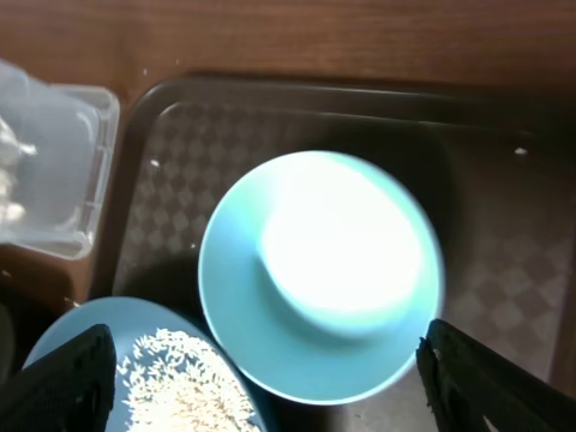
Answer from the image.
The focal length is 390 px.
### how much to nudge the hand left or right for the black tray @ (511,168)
Right 12.7 cm.

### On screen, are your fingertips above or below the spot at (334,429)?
Above.

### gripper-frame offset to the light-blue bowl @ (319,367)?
Right 3.0 cm; down 8.8 cm; forward 8.1 cm.

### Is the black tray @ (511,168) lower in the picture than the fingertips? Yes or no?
No.

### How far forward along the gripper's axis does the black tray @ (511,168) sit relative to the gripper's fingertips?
11.8 cm.

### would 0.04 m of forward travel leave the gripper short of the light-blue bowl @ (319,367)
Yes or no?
Yes.

